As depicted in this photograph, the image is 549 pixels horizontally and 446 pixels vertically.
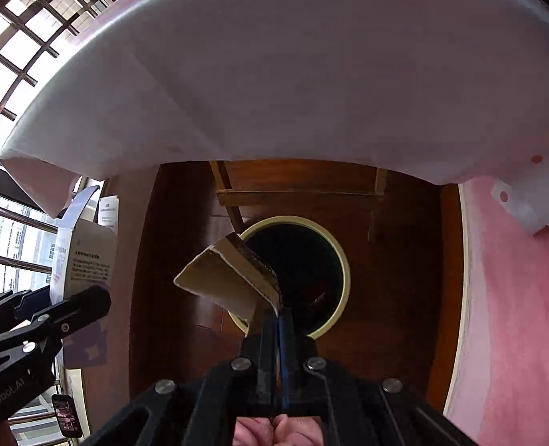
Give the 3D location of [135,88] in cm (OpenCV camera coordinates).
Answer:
(-8.0, -8.2, 11.0)

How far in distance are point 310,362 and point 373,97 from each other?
12.3cm

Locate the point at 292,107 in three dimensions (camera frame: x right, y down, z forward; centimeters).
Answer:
(1.0, -6.5, 12.5)

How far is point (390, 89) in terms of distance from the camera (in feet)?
0.317

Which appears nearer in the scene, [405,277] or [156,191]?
[405,277]

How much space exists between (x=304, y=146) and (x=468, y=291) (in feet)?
1.169

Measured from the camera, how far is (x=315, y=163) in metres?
0.756

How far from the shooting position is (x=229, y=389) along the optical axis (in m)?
0.061

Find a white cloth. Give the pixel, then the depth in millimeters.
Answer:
(295,76), 103 millimeters

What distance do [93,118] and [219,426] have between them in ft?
0.654

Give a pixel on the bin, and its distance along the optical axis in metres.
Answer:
[337,256], 0.420 metres

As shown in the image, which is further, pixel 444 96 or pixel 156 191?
pixel 156 191

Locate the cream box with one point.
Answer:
(227,284)

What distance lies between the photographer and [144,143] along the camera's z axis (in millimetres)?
172

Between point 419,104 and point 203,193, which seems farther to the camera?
point 203,193

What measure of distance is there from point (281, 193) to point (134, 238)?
20.19 inches

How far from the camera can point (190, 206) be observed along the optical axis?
0.836 m

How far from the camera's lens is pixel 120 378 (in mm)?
567

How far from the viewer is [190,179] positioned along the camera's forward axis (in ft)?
2.865

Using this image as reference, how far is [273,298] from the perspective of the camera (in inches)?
4.82
